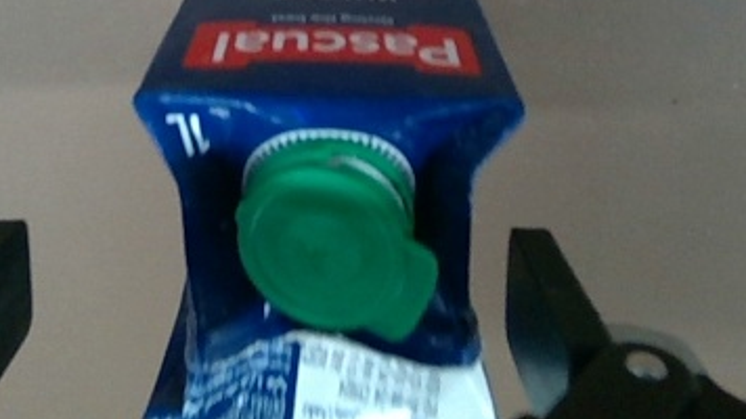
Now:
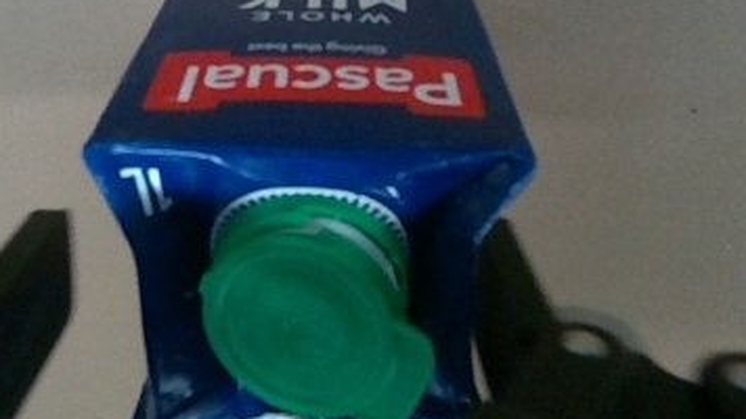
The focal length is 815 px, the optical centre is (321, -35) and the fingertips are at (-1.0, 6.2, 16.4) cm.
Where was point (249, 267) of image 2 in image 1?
[277, 197]
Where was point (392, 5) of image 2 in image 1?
out of view
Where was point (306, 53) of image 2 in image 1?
[323, 23]
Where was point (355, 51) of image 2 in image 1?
[365, 22]
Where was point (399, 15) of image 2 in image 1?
out of view
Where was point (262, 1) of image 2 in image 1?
out of view
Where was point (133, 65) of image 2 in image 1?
[169, 33]
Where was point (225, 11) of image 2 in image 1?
out of view
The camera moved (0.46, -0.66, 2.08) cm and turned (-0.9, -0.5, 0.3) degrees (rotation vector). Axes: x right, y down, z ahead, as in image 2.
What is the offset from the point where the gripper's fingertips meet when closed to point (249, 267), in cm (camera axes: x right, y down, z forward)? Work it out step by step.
Match in image 1: (277, 197)
Lens distortion: small
Corrected for the turn = (277, 197) rotated by (0.9, 0.5, -0.3) degrees = (285, 183)
Parallax in y = 183 − 267 = -84 px
Pixels from centre = 183 − (-35) = 218 px
Depth = (focal length × move down − pixels from centre × move ahead) / parallax = (815 × (-0.66) − 218 × 2.08) / (-84) = (-537.9 − 453.44) / (-84) = -991.34 / (-84) = 11.8 cm
Right of the camera = (x − centre x) × depth / focal length = (249 − 321) × 11.8 / 815 = -1.0 cm
Down from the camera = (y − centre y) × depth / focal length = (267 − (-35)) × 11.8 / 815 = 4.4 cm
From the fingertips = (right, down, depth) − fingertips = (-1.0, 4.4, 11.8) − (-1.0, 6.2, 16.4) = (0.0, -1.8, -4.6) cm
Between the fingers? no
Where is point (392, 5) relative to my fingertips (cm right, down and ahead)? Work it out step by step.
Match in image 1: out of view, so can't triangulate
Depth ≈ 17.7 cm
Right of the camera = (x − centre x) × depth / focal length = (392 − 321) × 17.7 / 815 = 1.5 cm
Down from the camera = (y − centre y) × depth / focal length = (5 − (-35)) × 17.7 / 815 = 0.9 cm
From the fingertips = (right, down, depth) − fingertips = (1.5, 0.9, 17.7) − (-1.0, 6.2, 16.4) = (2.5, -5.3, 1.3) cm
Between the fingers? no
